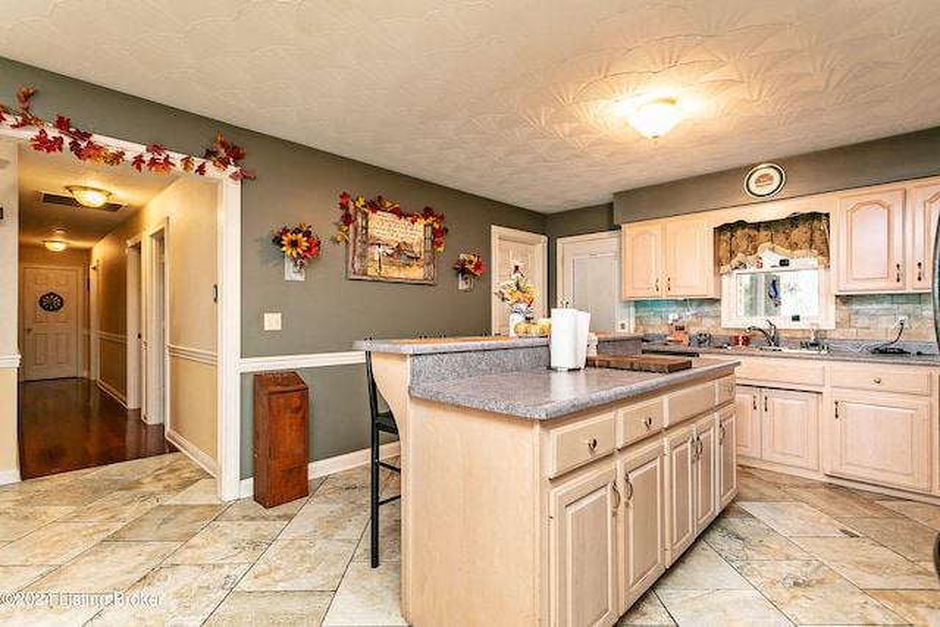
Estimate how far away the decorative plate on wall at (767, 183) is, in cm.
374.6
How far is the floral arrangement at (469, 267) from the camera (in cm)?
460.5
